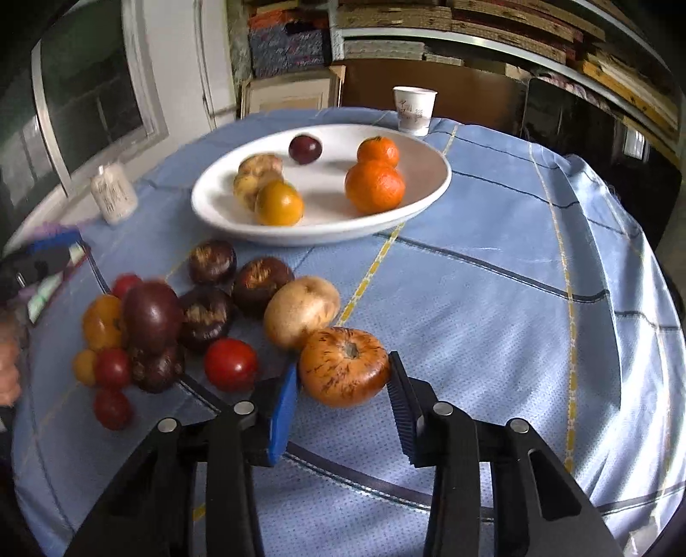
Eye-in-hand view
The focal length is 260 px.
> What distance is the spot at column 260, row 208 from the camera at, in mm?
182 mm
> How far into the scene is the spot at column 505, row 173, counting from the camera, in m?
0.290 m
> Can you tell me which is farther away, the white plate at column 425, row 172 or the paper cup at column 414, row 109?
the paper cup
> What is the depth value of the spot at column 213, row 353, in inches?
4.6 in
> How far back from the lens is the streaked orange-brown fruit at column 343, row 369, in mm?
104 mm
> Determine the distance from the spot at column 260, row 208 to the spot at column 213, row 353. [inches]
4.5 in
